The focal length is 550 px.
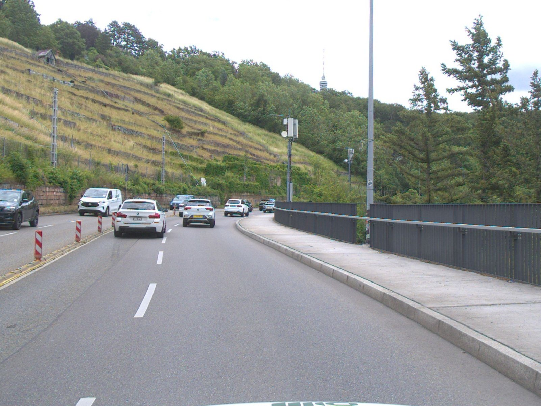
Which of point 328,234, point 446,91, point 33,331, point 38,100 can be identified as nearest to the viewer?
point 33,331

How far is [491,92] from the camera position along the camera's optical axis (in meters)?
24.0

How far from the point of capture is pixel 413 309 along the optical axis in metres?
7.38

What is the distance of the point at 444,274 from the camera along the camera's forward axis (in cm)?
1014

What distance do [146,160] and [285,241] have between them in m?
59.4

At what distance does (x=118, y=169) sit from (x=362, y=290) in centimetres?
5200

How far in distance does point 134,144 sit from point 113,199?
3795 cm

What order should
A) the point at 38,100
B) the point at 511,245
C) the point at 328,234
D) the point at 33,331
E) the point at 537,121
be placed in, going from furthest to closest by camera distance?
the point at 38,100 → the point at 328,234 → the point at 537,121 → the point at 511,245 → the point at 33,331

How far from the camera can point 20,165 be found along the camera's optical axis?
111 ft

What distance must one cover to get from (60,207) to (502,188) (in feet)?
101

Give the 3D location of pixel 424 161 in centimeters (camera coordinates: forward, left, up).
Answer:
(3106, -883, 228)

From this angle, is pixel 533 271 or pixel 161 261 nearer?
pixel 533 271

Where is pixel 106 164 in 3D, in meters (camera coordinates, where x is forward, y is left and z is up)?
(60.14, 17.96, 4.03)

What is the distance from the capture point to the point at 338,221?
2032 centimetres

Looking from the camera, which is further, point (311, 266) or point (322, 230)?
point (322, 230)

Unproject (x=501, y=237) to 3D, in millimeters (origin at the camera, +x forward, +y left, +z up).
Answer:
(10091, -4313, -605)

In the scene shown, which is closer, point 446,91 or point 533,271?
point 533,271

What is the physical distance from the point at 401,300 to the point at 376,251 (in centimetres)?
763

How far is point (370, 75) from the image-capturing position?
17.7m

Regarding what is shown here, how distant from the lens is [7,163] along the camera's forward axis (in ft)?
108

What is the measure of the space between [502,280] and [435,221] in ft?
10.7

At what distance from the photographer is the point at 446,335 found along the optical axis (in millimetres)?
6312

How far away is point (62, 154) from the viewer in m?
45.1
